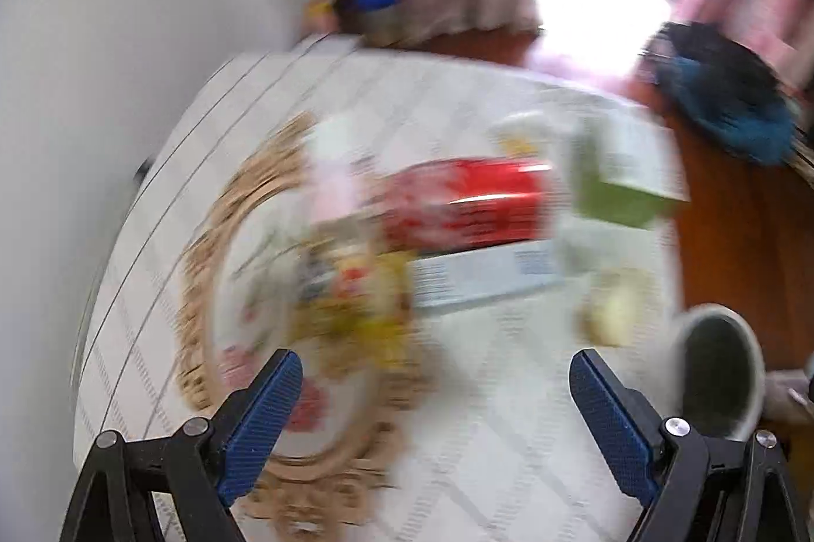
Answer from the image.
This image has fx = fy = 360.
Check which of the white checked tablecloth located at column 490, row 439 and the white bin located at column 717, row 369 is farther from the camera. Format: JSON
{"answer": "white bin"}
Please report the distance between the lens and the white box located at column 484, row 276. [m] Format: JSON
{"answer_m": 0.235}
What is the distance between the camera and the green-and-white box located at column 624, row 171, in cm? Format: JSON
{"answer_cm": 24.2}
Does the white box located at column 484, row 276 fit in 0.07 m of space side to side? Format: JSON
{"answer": true}
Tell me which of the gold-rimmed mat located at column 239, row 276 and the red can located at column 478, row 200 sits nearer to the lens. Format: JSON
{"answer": "red can"}
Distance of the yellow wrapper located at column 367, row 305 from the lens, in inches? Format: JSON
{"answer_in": 8.3}
